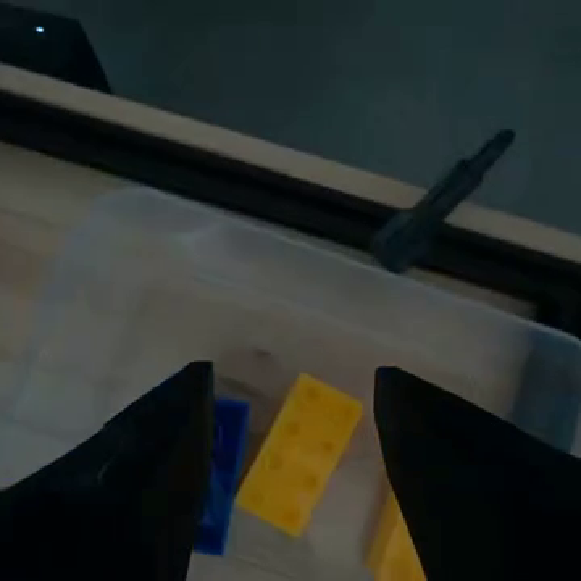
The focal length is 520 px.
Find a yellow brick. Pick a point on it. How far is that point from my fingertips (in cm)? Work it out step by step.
Where the fingertips would meet: at (301, 383), depth ≈ 10.9 cm
Yellow brick: at (318, 417), depth ≈ 22.8 cm
Forward = object depth - fingertip depth = 22.8 - 10.9 = 11.9 cm
Right of the fingertips ≈ 1.9 cm
Down from the fingertips ≈ 3.5 cm
Distance = √(forward² + right² + down²) = √(11.9² + 1.9² + 3.5²) = 12.5 cm
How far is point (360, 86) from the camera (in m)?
1.189
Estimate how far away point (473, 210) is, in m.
0.264
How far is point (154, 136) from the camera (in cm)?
25.9
